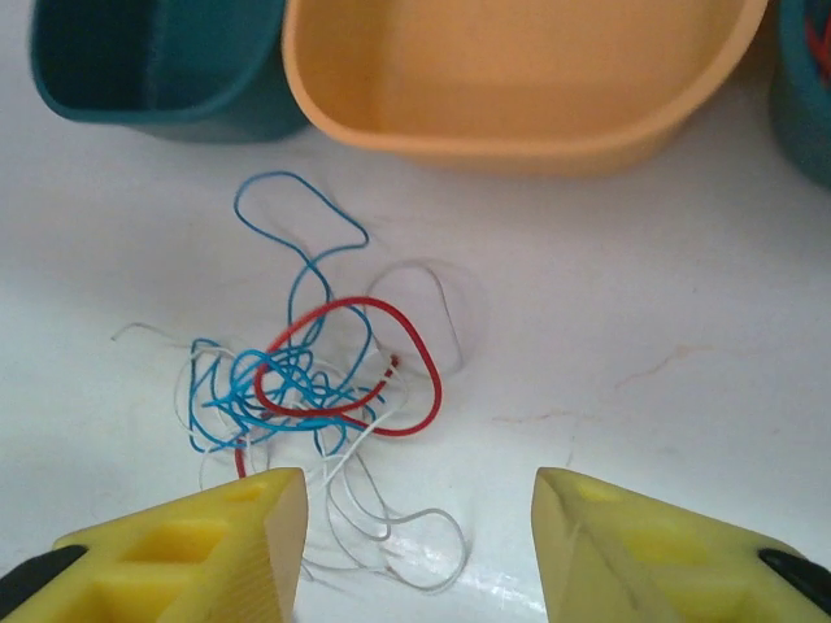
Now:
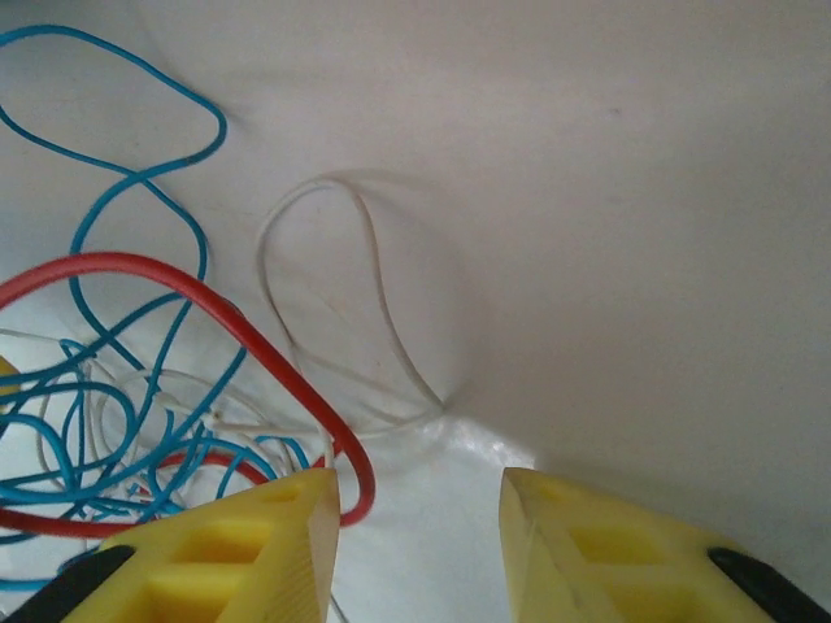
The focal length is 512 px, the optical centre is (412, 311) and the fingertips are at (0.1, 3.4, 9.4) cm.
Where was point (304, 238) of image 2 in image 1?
[394, 289]
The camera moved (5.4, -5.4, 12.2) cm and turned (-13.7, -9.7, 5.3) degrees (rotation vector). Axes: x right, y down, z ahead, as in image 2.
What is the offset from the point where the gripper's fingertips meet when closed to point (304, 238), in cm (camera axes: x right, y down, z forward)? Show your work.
Match in image 1: (394, 289)
Lens distortion: small
With the camera's turn undone = (394, 289) rotated by (13.7, 9.7, -5.3) degrees = (474, 160)
Parallax in x = 474 - 304 = 170 px
Pixels from centre = 474 - 412 = 62 px
Depth = (focal length × move right - pixels from centre × move ahead) / parallax = (512 × 5.4 - 62 × 12.2) / 170 = (2764.8 - 756.4) / 170 = 2008.4 / 170 = 11.8 cm
Right of the camera = (x - centre x) × depth / focal length = (304 - 412) × 11.8 / 512 = -2.5 cm
Down from the camera = (y - centre y) × depth / focal length = (238 - 311) × 11.8 / 512 = -1.7 cm
From the fingertips = (right, down, depth) - fingertips = (-2.5, -1.7, 11.8) - (0.1, 3.4, 9.4) = (-2.6, -5.1, 2.4) cm
If I closed now, would that point be between the fingertips? no
